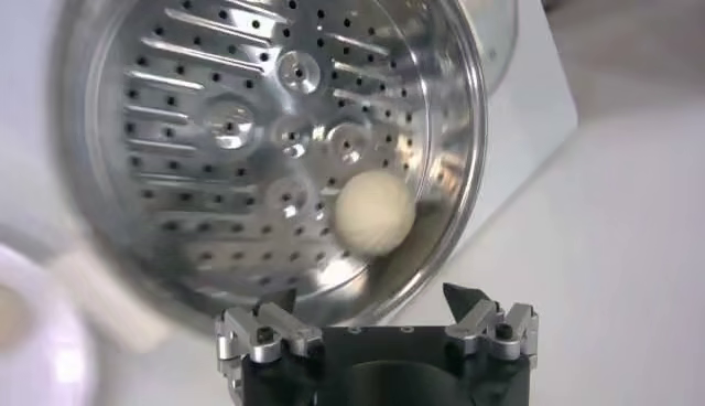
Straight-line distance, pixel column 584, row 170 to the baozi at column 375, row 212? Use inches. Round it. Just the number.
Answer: 19
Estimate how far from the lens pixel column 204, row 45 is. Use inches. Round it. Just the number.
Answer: 10
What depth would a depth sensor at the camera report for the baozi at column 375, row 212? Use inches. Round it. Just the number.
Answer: 12
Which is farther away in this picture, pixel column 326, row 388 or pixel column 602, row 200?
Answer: pixel column 602, row 200
